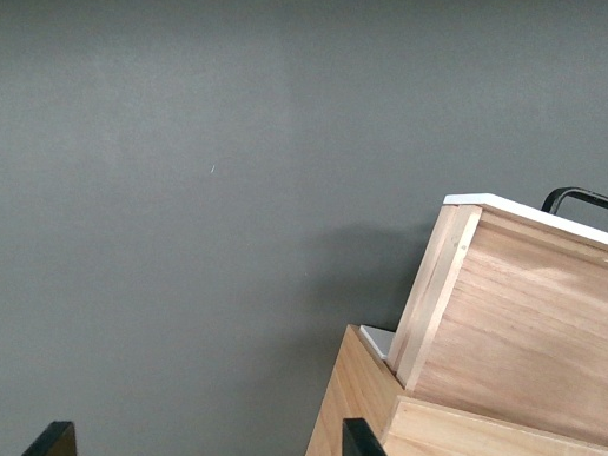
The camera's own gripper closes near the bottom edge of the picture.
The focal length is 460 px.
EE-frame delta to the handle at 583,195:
312mm to the right; 114mm up; 246mm forward
